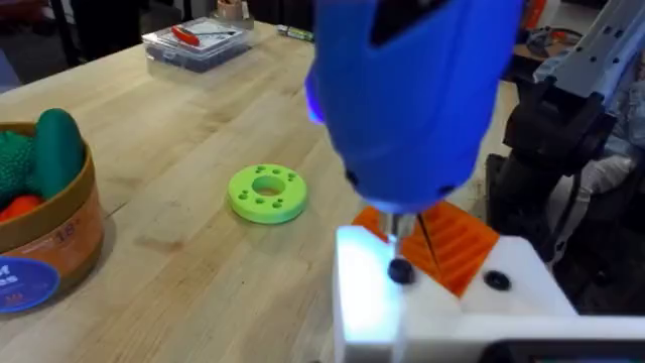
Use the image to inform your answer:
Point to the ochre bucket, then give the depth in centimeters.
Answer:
(55, 247), 26.4 centimeters

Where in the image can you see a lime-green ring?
(267, 192)

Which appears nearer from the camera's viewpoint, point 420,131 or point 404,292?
point 420,131

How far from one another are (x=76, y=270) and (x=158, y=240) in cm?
7.5

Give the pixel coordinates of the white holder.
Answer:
(403, 307)

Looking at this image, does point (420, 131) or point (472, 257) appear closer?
point (420, 131)

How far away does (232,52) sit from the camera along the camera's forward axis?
0.745 meters

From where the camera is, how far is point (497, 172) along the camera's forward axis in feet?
1.627

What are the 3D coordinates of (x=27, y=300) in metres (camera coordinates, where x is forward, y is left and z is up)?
(0.274, 0.218, -0.086)

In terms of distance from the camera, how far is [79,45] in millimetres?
2340

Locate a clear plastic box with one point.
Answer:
(197,43)

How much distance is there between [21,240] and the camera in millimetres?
241

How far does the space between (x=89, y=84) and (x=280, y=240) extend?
453 millimetres

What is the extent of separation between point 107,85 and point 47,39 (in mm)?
2810

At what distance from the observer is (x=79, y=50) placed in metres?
2.344

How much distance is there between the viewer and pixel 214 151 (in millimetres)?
486

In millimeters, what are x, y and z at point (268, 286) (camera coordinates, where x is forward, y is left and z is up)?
(331, 46, -92)

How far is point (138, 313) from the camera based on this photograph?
29.5cm

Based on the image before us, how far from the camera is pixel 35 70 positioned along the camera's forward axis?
7.535 feet

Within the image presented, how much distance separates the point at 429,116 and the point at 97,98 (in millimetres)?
621

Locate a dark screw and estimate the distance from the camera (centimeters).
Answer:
[400,271], 10.4 centimeters

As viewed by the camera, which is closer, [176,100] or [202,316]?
[202,316]
